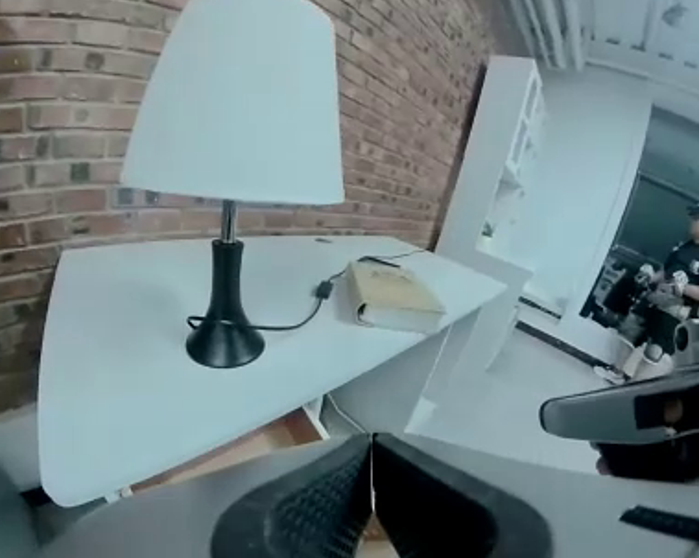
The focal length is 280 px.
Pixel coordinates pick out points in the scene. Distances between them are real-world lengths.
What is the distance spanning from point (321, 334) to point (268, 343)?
85mm

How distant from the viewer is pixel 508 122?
1326mm

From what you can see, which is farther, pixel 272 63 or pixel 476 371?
pixel 476 371

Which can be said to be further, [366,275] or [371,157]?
[371,157]

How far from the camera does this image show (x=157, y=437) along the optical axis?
197mm

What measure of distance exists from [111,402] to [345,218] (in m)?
1.002

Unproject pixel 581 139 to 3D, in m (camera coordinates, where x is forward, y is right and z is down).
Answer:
(1.937, 2.063, -1.313)

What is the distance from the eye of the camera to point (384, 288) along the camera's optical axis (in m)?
0.520

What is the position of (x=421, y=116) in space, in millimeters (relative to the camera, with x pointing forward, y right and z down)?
(1202, 329, -769)

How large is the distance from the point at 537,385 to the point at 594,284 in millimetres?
1292

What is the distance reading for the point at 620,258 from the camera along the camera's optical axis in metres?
1.956

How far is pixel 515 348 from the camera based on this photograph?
212.8cm

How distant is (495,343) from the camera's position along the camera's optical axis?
4.923 feet

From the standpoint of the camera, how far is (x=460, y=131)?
4.950ft

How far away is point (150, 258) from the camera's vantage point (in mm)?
533

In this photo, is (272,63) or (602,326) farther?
(602,326)

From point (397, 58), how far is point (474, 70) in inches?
30.57
